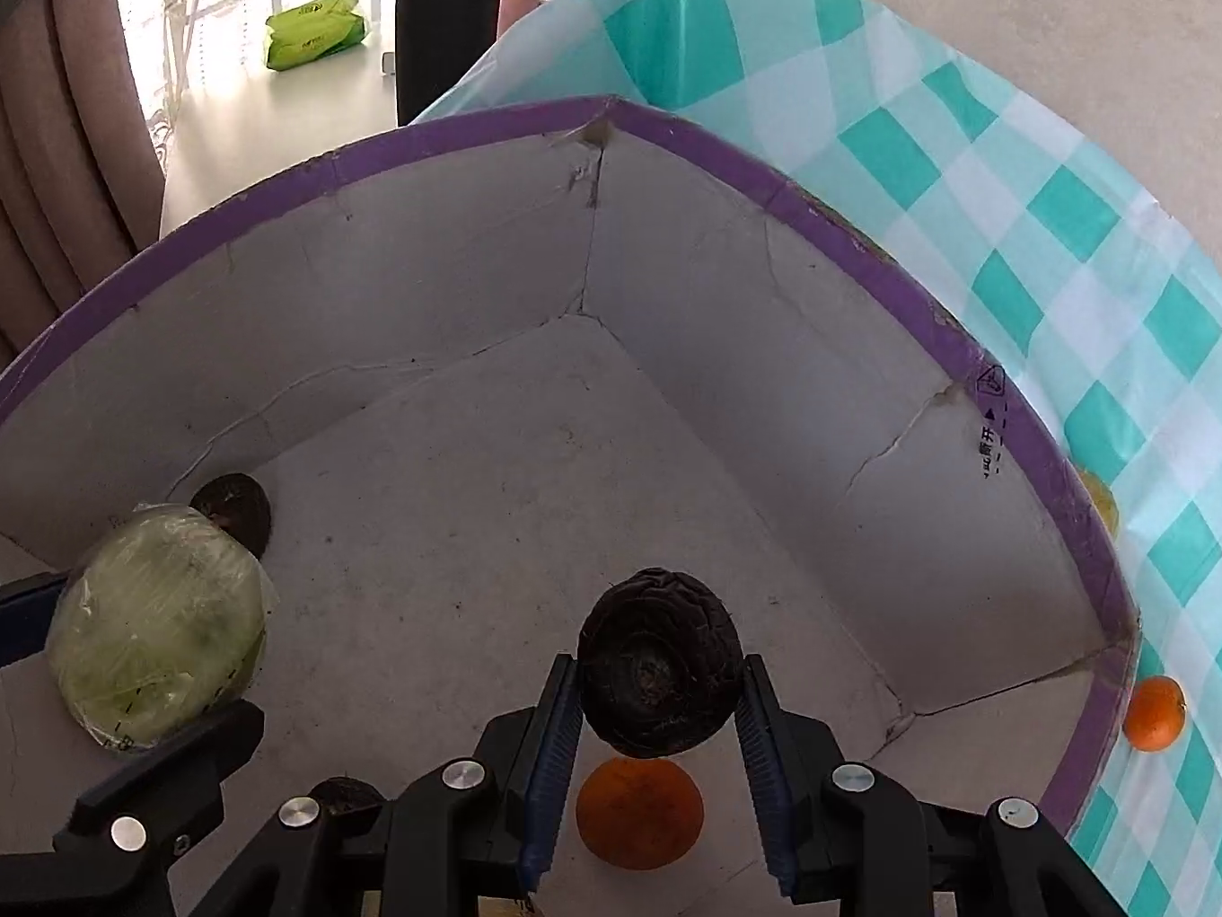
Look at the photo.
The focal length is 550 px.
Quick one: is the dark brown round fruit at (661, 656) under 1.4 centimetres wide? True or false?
false
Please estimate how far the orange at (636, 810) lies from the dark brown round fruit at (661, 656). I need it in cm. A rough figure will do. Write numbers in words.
six centimetres
